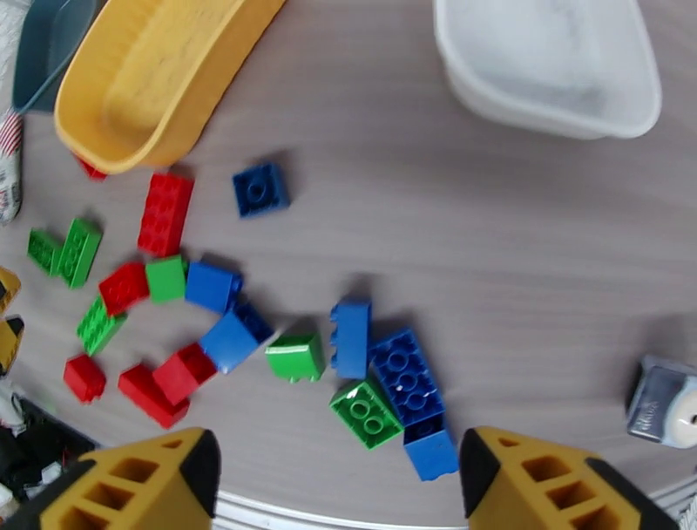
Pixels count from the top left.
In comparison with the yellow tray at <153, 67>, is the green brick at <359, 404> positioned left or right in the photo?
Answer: right
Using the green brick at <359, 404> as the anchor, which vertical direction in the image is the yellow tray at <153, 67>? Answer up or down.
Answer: up
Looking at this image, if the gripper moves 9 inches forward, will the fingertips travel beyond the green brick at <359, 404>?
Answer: yes
